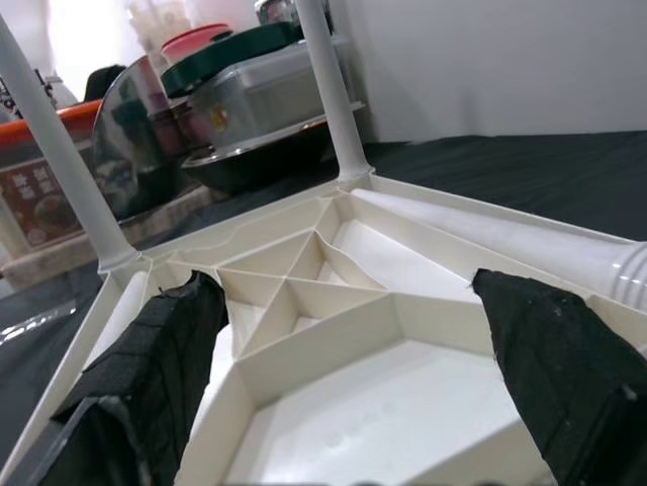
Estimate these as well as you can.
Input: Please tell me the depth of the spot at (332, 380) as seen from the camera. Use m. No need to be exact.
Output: roughly 0.23 meters
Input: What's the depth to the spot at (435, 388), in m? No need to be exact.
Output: roughly 0.21 meters
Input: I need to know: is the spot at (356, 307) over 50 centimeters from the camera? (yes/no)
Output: no
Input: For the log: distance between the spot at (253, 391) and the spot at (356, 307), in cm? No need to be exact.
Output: roughly 7 centimeters
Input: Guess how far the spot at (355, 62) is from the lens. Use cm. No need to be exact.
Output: roughly 83 centimeters
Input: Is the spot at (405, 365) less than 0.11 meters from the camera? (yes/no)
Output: no
